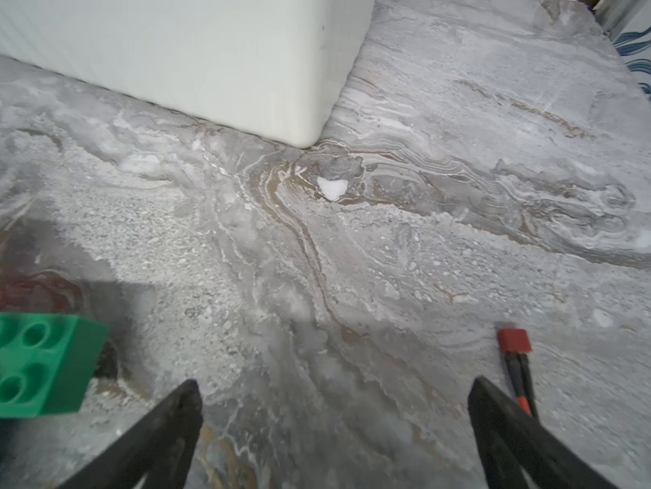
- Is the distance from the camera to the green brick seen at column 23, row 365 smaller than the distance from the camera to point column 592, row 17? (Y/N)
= Y
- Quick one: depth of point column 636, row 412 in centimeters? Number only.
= 13.8
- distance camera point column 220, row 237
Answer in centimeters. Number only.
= 17.2
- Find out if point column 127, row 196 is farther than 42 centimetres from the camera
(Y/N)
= N
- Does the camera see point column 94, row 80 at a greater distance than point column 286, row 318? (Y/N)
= Y
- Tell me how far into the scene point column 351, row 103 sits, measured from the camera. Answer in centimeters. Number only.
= 23.2
